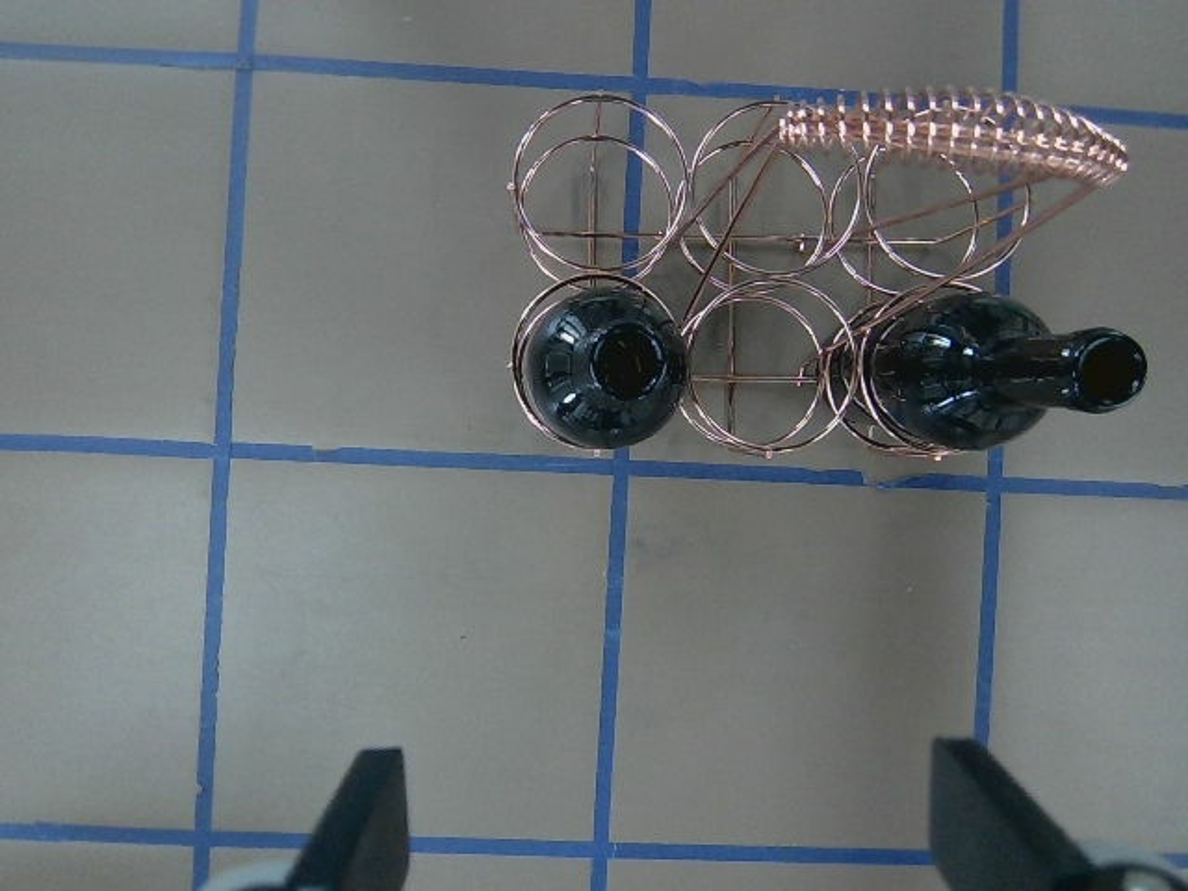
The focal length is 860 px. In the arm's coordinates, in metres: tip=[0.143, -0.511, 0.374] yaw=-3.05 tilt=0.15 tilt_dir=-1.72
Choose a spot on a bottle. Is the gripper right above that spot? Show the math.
Bottle: at (604, 357)
Where the gripper would land: (599, 571)
Error right in the picture ≈ -0.004 m
Error up in the picture ≈ 0.094 m
Picture right, in the arm's axes = (cos(yaw), sin(yaw)) = (cos(-3.05), sin(-3.05)) = (-0.996, -0.091)
Picture up, in the arm's axes = (-sin(yaw), cos(yaw)) = (0.091, -0.996)
Move = error right · picture right + error up · picture up = -0.004 · (-0.996, -0.091) + 0.094 · (0.091, -0.996) = (0.013, -0.093) m
Goal = tip + move = (0.143, -0.511) + (0.013, -0.093) = (0.156, -0.604) m
Length of the move = √(0.013² + (-0.093)²) = 0.094 m
Lined up (within 0.02 m)? 0.094 ≥ 0.02, so no
